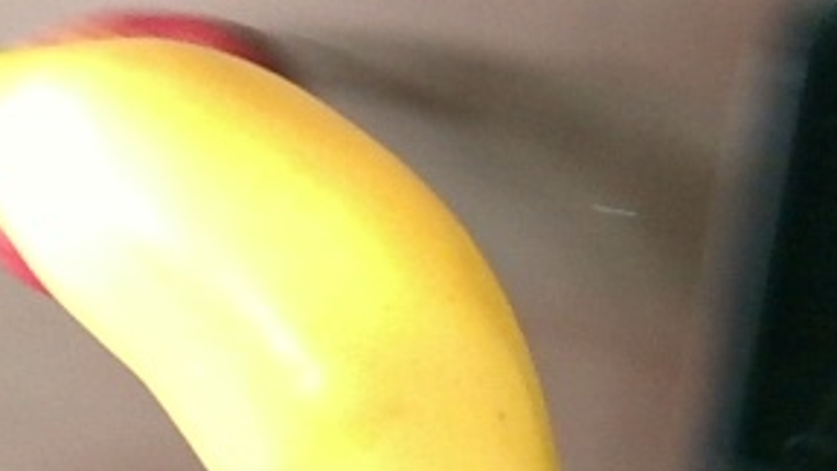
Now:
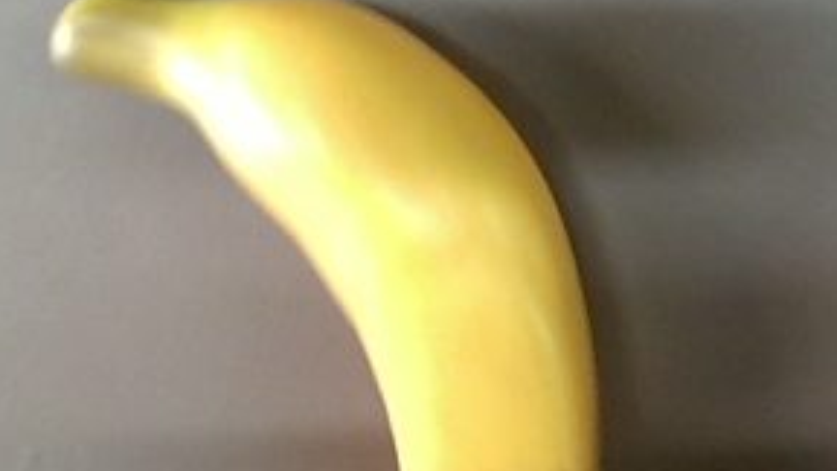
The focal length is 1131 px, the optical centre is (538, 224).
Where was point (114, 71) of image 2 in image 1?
out of view
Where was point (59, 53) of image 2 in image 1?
out of view
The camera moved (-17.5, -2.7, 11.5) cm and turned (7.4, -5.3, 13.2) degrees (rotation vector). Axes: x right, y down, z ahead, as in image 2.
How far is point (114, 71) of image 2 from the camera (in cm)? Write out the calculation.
In image 1: out of view, so can't triangulate
Depth by eye ≈ 19.9 cm
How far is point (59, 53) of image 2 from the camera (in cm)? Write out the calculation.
In image 1: out of view, so can't triangulate
Depth by eye ≈ 20.4 cm
